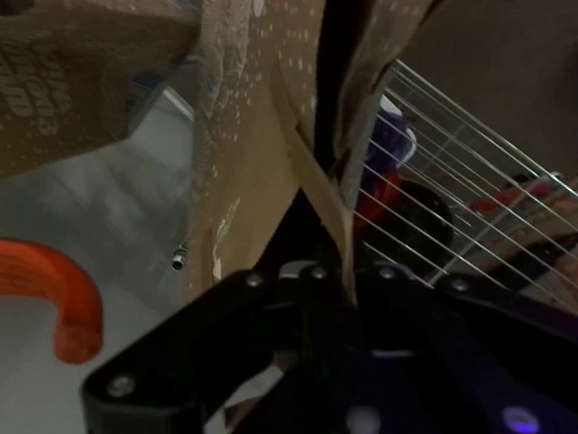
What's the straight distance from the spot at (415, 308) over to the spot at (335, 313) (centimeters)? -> 2.0
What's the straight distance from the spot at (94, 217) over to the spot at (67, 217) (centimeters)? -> 5.5
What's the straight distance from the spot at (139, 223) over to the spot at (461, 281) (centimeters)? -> 80.2
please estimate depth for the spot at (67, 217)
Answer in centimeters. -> 72.8
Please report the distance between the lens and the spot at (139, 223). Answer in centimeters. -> 85.3
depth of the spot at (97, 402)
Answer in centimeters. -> 7.8
